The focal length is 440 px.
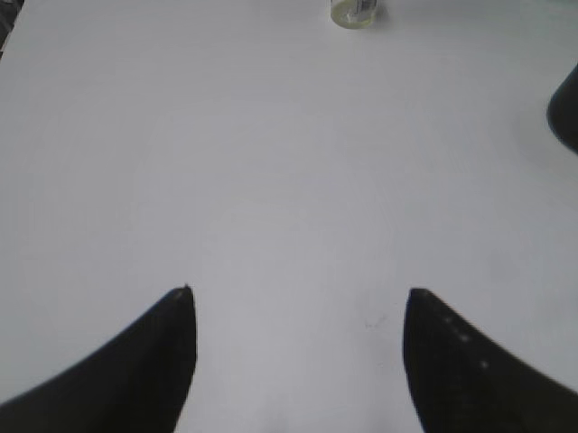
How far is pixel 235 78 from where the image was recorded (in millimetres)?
486

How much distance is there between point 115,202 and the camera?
1.333ft

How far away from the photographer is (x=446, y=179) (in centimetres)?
40.2

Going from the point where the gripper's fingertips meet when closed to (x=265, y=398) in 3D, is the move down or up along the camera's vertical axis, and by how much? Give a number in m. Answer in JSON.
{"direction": "down", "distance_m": 0.104}

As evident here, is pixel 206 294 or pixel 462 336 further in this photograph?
pixel 206 294

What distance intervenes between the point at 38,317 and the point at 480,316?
1.119 feet

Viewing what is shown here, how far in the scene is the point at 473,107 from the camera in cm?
44.4

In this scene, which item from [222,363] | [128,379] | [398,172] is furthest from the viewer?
[398,172]

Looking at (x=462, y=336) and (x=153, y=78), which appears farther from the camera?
(x=153, y=78)

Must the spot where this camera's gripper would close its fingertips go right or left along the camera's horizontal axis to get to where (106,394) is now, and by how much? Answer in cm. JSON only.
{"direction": "left", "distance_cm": 3.1}

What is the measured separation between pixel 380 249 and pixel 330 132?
0.442 feet

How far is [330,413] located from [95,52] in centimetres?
46.2

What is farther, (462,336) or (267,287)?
(267,287)

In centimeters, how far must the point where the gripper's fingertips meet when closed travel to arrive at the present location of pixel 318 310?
22.8

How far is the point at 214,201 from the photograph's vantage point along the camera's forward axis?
15.81 inches

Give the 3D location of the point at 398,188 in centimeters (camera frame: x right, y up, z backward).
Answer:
(9.6, 1.4, -39.9)

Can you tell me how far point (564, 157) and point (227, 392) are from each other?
0.353m

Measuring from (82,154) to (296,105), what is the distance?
0.716 ft

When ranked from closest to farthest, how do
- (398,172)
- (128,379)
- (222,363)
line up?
(128,379), (222,363), (398,172)

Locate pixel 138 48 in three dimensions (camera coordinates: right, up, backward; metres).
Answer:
(-0.179, 0.182, -0.521)

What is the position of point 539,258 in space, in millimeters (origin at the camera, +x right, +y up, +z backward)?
(197, -43, -355)

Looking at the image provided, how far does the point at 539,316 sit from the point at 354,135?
0.219 m

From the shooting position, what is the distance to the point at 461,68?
47.5 centimetres

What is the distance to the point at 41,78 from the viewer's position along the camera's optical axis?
50.2 centimetres

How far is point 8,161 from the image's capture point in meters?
0.439

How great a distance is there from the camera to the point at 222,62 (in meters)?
0.500

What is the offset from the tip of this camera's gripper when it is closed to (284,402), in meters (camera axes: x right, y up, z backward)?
(-0.007, -0.106, -0.190)
